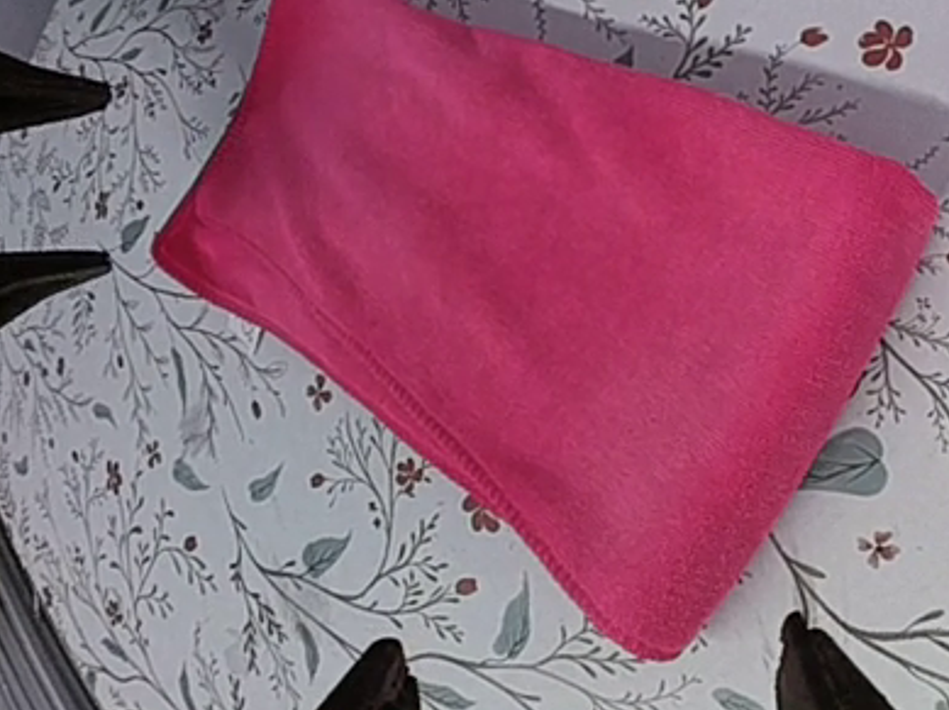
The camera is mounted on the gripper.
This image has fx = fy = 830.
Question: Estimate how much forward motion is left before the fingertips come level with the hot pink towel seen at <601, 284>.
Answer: 16.0 cm

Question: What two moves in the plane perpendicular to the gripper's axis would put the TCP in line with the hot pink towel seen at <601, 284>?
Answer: right: 0.4 cm; down: 2.9 cm

